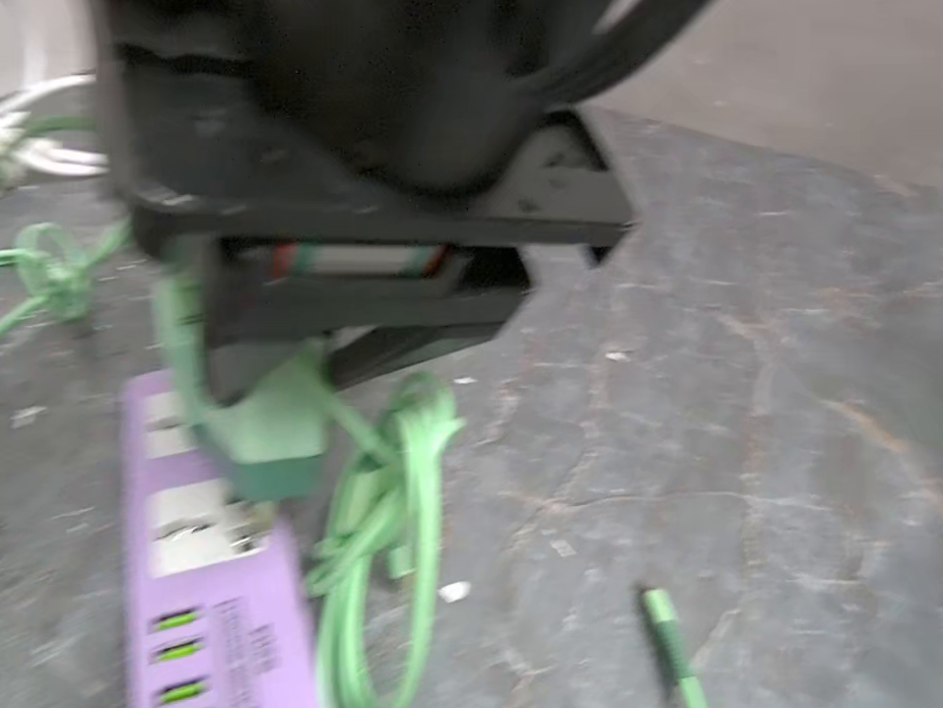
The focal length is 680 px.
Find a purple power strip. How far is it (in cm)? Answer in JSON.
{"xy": [221, 707], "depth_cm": 18.1}
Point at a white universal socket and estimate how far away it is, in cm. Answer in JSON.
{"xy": [208, 529], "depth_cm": 22.3}
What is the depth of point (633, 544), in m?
0.26
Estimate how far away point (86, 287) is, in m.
0.38
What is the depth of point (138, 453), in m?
0.25
